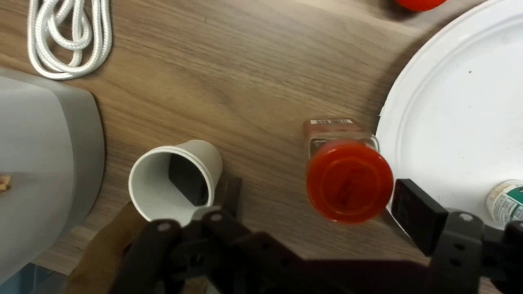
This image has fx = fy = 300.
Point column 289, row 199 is 0.0cm above the table.
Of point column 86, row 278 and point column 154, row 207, point column 154, row 207 is lower.
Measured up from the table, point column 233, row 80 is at 0.0cm.
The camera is 25.5cm above the table.
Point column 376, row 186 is 10.8cm above the table.
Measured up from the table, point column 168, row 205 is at 4.9cm.
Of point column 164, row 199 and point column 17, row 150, point column 164, row 199 is lower.
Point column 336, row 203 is 10.8cm above the table.
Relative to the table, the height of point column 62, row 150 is 5.9cm.
